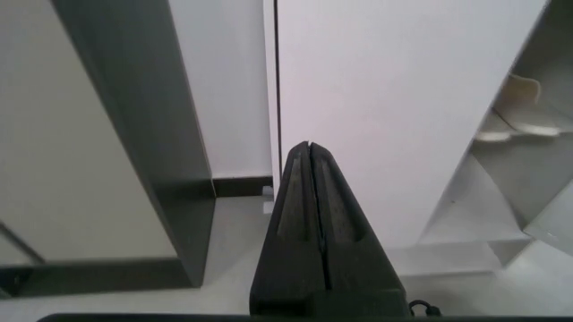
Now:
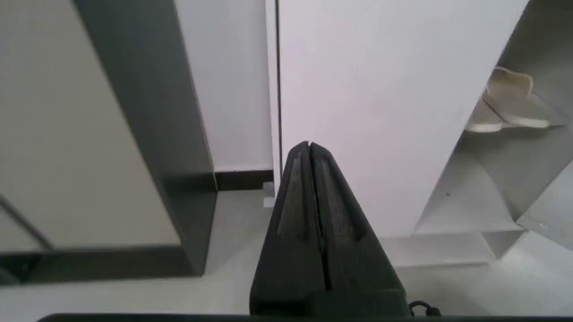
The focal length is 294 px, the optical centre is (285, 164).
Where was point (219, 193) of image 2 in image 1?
[218, 200]
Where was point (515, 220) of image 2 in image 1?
[522, 229]
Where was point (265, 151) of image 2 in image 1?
[264, 157]
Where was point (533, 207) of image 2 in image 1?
[541, 217]
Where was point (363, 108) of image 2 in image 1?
[368, 118]
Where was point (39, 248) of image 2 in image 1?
[31, 262]
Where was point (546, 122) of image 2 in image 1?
[557, 130]
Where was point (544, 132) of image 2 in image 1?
[554, 140]
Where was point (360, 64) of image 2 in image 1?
[366, 73]
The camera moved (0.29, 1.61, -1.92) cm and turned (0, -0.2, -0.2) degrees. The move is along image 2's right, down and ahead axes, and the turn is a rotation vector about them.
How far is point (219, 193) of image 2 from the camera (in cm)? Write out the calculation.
Same point in image 1: (218, 200)
Lens distortion: small
With the camera's turn undone = (218, 200) rotated by (0, 0.2, 0.2) degrees = (219, 200)
Disparity in y = 200 - 193 = 7 px, too small to triangulate
Depth: about 83.4 cm
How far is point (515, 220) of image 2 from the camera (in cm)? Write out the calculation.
Same point in image 1: (522, 229)
Lens distortion: small
With the camera's turn undone = (522, 229) rotated by (0, 0.2, 0.2) degrees = (523, 230)
Disparity in y = 230 - 220 = 10 px
Pixels from centre = 230 - 164 = 66 px
Depth = (focal length * move down - pixels from centre * move ahead) / disparity = (294 * 1.61 - 66 * (-1.92)) / 10 = (473.34 - (-126.72)) / 10 = 600.06 / 10 = 60.0 cm
